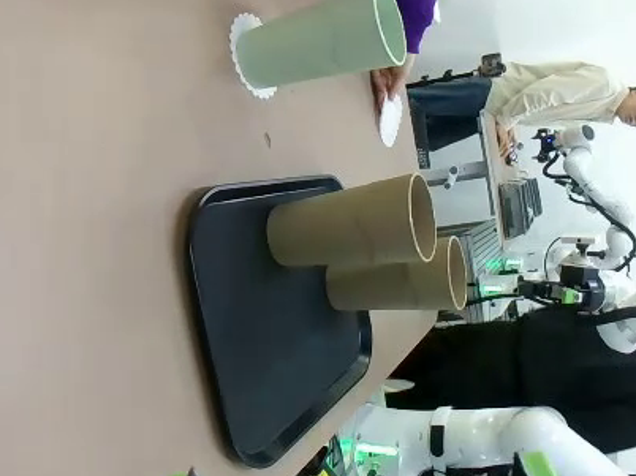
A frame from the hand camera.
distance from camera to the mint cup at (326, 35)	0.523 metres
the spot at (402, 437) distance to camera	0.993 metres
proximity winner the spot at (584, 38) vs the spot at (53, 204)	The spot at (53, 204)
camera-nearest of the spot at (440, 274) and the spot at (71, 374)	The spot at (71, 374)
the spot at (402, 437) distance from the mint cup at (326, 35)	0.741 metres
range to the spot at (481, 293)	2.436 metres
